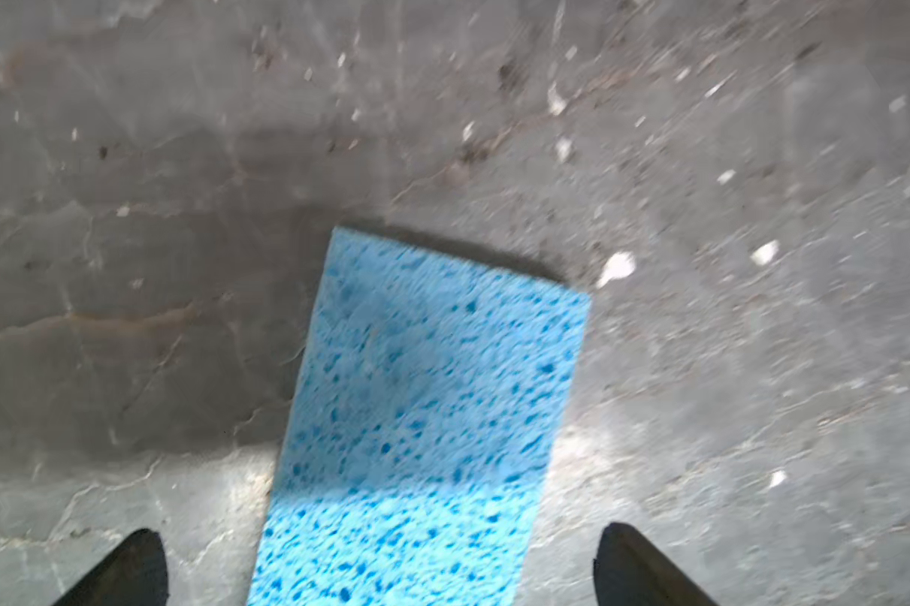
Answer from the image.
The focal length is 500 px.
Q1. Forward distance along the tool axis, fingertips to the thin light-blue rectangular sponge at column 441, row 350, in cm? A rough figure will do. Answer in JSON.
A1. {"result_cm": 5}

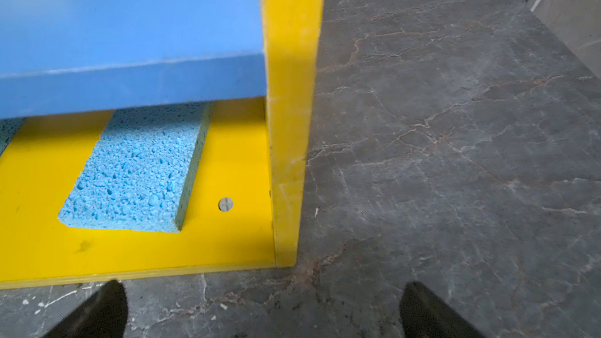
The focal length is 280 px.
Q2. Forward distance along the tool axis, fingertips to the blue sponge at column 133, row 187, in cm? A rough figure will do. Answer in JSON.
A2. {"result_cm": 8}

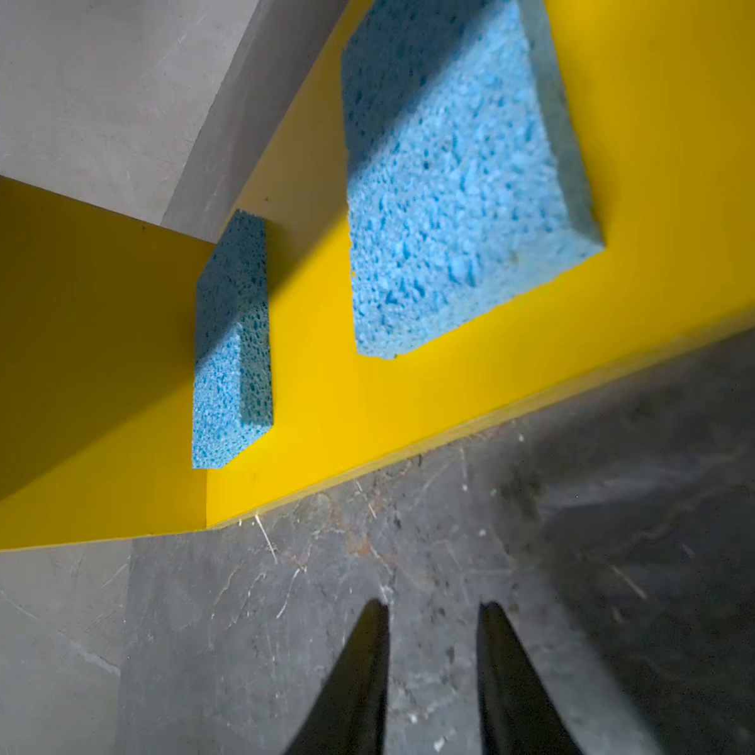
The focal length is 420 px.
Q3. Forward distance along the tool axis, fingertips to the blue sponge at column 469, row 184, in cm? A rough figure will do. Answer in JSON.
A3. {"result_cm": 5}

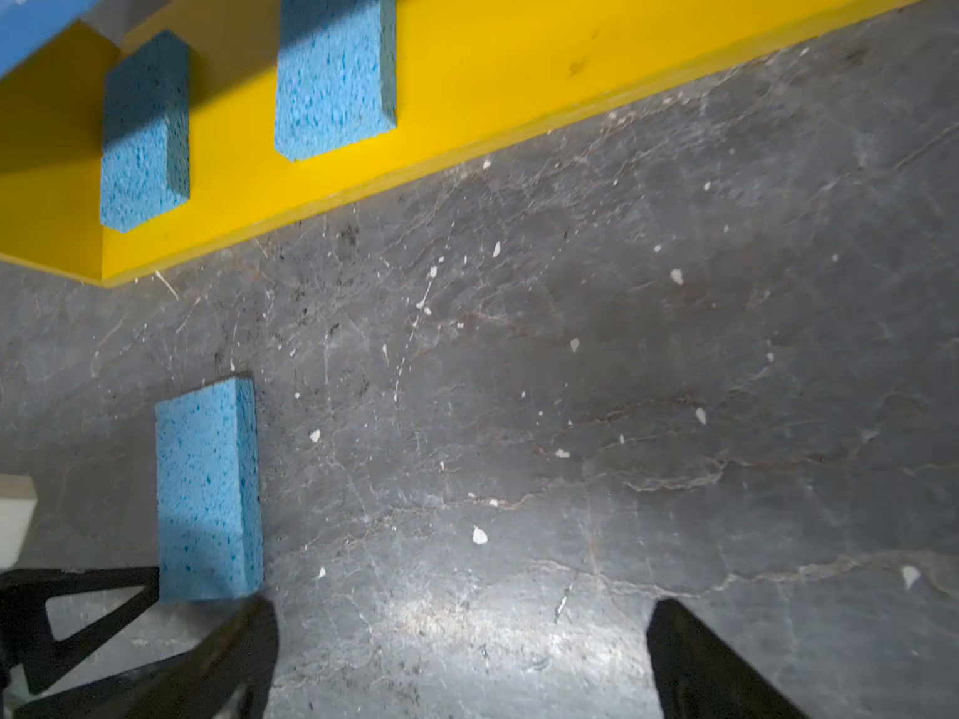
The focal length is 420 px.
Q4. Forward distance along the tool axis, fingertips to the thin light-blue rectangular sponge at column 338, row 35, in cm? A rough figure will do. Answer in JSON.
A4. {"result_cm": 23}

